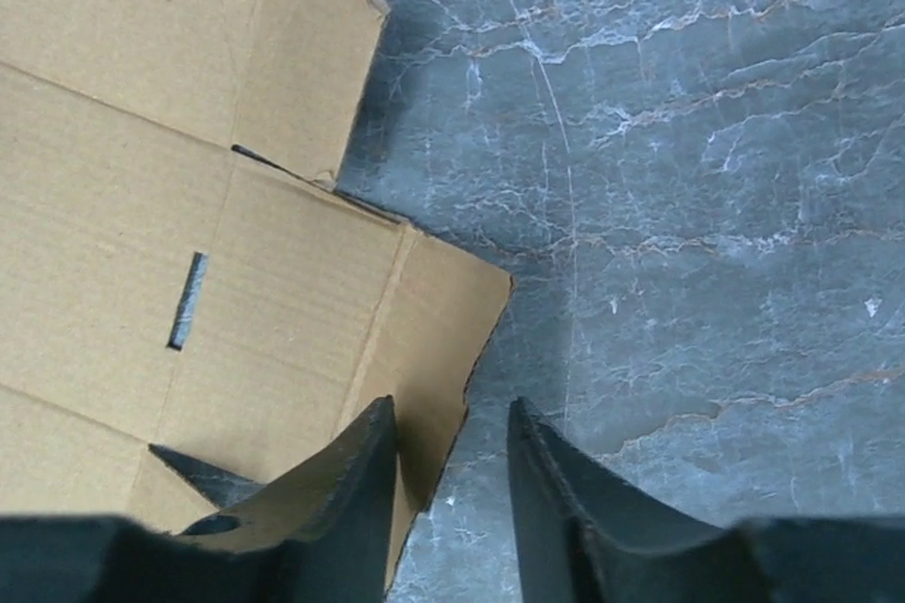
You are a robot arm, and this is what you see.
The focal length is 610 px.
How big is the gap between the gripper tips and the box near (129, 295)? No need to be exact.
about 0.10 meters
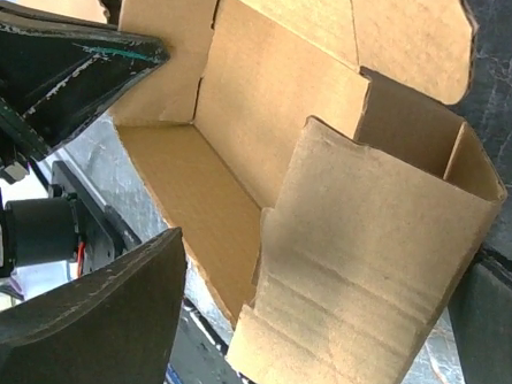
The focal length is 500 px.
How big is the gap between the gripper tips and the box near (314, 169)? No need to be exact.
about 0.03 meters
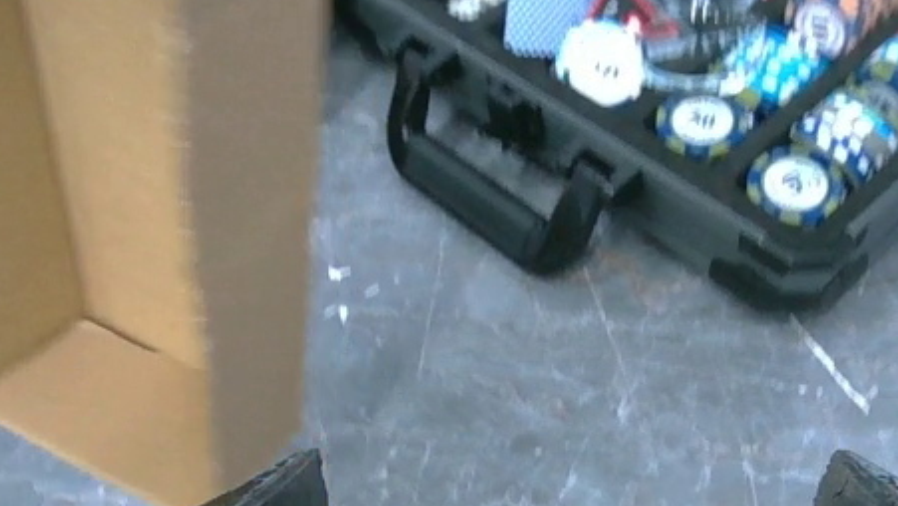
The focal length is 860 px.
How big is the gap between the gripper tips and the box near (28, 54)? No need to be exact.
about 0.18 meters
